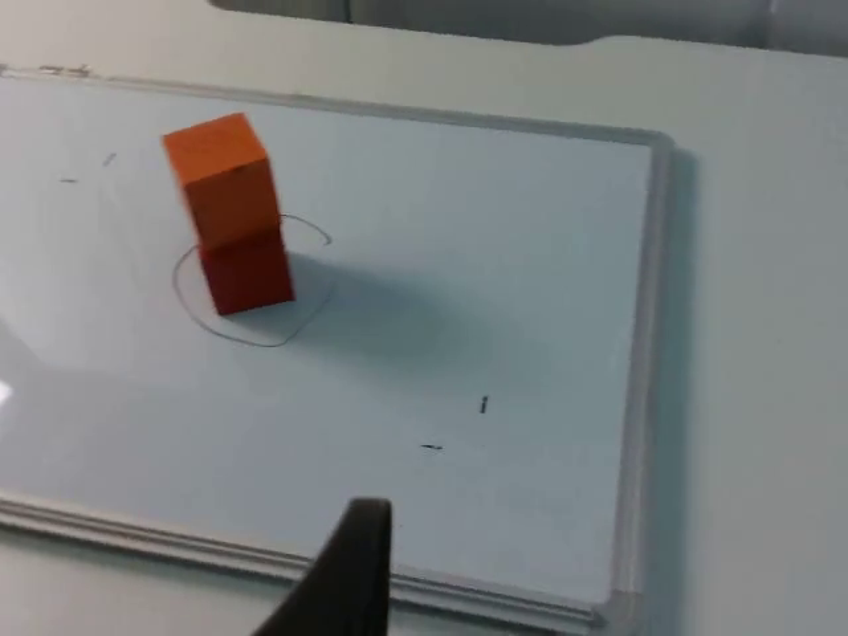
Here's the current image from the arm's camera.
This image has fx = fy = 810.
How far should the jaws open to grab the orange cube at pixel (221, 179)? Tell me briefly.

Best guess: 4.8cm.

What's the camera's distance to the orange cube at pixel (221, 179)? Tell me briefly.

43.4cm, roughly.

